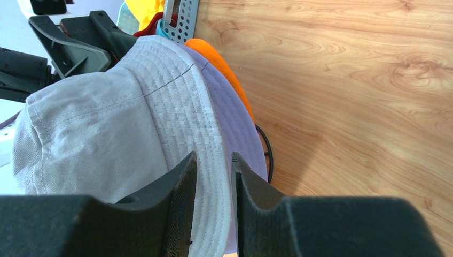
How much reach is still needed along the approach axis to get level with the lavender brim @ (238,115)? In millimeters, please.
50 mm.

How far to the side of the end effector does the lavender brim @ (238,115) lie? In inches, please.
Right 0.7 in.

